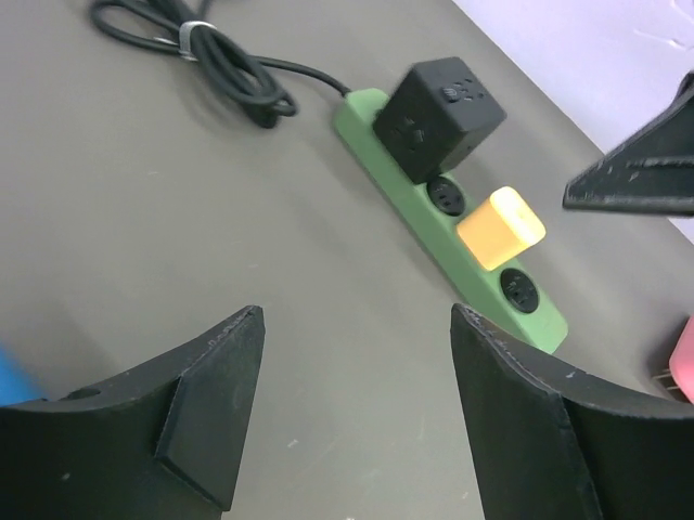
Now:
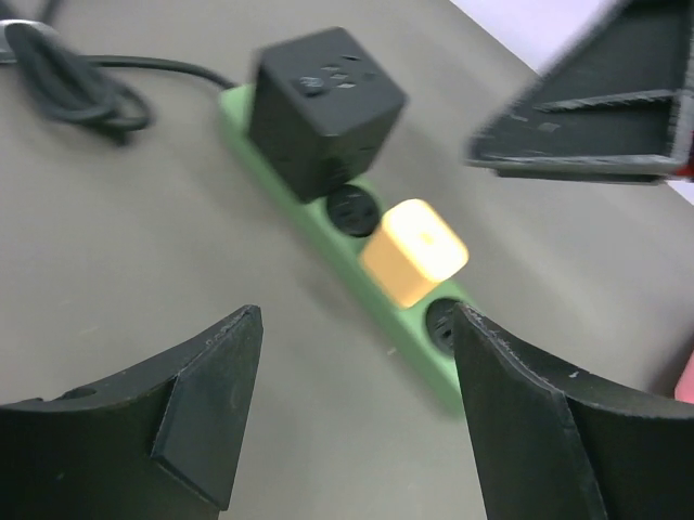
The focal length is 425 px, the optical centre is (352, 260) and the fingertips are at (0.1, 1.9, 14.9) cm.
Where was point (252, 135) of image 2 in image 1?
[375, 130]
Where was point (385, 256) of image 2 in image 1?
[481, 227]
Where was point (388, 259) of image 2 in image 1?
[481, 231]
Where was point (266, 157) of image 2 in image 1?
[385, 148]
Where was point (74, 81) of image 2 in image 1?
[248, 74]
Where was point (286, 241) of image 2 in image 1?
[388, 215]
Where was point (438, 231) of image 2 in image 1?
[526, 211]
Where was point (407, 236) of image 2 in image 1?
[507, 212]
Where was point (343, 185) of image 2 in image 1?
[438, 176]
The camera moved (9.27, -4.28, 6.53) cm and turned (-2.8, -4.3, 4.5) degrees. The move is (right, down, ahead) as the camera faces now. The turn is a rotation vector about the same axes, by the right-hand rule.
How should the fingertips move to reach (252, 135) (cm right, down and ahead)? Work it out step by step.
Match in image 1: (375, 130)
Lens distortion: small
With the camera's turn undone = (375, 130) rotated by (2.8, 4.3, -4.5) degrees = (396, 103)
Parallax in x = 396 − 252 = 144 px
Pixels from centre = 396 − 352 = 44 px
Depth = (focal length × move right − pixels from centre × move ahead) / parallax = (425 × 9.27 − 44 × 6.53) / 144 = (3939.75 − 287.32) / 144 = 3652.43 / 144 = 25.4 cm
Right of the camera = (x − centre x) × depth / focal length = (252 − 352) × 25.4 / 425 = -6.0 cm
Down from the camera = (y − centre y) × depth / focal length = (135 − 260) × 25.4 / 425 = -7.5 cm
Offset = (right, down, depth) − fingertips = (-6.0, -7.5, 25.4) − (0.1, 1.9, 14.9) = (-6.1, -9.4, 10.5) cm
Would the fingertips close on that exact spot? no
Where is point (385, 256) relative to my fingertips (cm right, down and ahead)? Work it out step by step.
Match in image 1: (481, 227)
Lens distortion: small
With the camera's turn undone = (481, 227) rotated by (2.8, 4.3, -4.5) degrees = (514, 193)
Parallax in x = 514 − 385 = 129 px
Pixels from centre = 514 − 352 = 162 px
Depth = (focal length × move right − pixels from centre × move ahead) / parallax = (425 × 9.27 − 162 × 6.53) / 129 = (3939.75 − 1057.86) / 129 = 2881.89 / 129 = 22.3 cm
Right of the camera = (x − centre x) × depth / focal length = (385 − 352) × 22.3 / 425 = 1.7 cm
Down from the camera = (y − centre y) × depth / focal length = (256 − 260) × 22.3 / 425 = -0.2 cm
Offset = (right, down, depth) − fingertips = (1.7, -0.2, 22.3) − (0.1, 1.9, 14.9) = (1.6, -2.1, 7.4) cm
Would the fingertips close on that exact spot? no
